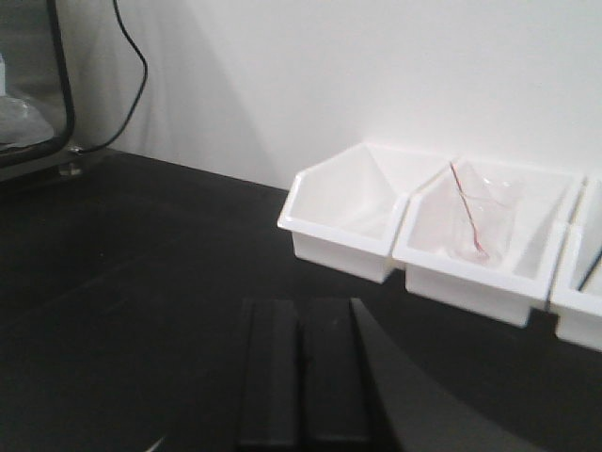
Q: Camera-to-point (104, 252) range (centimeters)? Digits only.
A: 65.2
Q: What is the distance between point (260, 258) and point (161, 212), measured point to point (centimeters)? Digits only.
A: 24.1
Q: Could you check which is nearer to the camera, point (265, 373) or point (185, 309)?
A: point (265, 373)
Q: What's the z-distance of point (161, 212) from the camera (centimeters)? Digits only.
A: 77.9
Q: Can you tell how much farther the camera is from point (553, 94) than from point (275, 303) (centimeters)? Digits only.
A: 47.6
Q: Measure the straight-line distance from point (185, 309) to point (104, 252). Answer in centimeters. Digits only.
A: 19.8
